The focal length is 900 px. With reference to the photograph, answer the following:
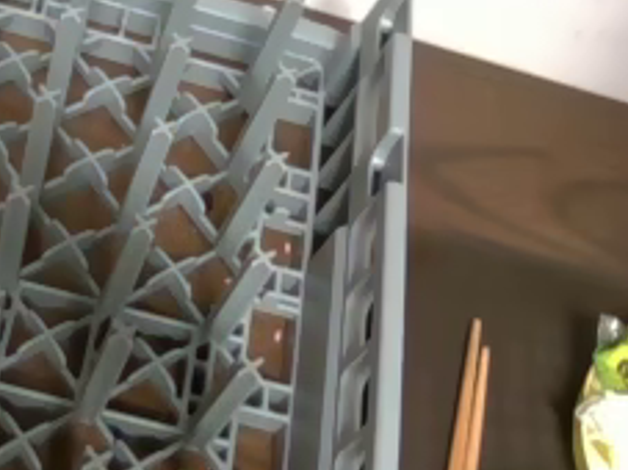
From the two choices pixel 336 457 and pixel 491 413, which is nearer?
pixel 336 457

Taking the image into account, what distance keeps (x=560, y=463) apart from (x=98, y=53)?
33.5cm

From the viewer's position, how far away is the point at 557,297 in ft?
1.832

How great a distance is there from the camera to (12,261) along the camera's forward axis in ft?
1.360

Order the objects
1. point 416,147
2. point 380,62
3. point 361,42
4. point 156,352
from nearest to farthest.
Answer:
1. point 156,352
2. point 380,62
3. point 361,42
4. point 416,147

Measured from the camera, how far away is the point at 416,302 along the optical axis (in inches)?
20.38

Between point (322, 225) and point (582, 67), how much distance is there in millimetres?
258

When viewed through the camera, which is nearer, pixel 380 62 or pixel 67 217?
pixel 67 217

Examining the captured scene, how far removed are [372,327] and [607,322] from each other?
0.184 meters

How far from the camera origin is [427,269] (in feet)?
1.751

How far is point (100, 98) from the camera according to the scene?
0.494 m

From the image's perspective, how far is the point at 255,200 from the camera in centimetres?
44.4

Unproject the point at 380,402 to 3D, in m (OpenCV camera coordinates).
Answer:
(0.024, 0.065, 0.359)

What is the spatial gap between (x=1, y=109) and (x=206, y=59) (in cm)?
13.2

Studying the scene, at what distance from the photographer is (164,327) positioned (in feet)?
1.418

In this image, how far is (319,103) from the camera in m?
0.544

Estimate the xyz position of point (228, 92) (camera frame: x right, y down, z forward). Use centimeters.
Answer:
(-5.1, -8.2, 53.7)

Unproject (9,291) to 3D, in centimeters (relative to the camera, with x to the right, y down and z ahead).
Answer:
(-14.4, 2.6, 41.2)

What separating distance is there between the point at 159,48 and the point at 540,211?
9.96 inches

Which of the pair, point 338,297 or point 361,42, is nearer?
point 338,297

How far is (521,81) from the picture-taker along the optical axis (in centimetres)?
65.7

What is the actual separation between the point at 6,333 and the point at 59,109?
13.4cm

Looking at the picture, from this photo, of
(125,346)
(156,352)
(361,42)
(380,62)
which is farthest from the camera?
(361,42)
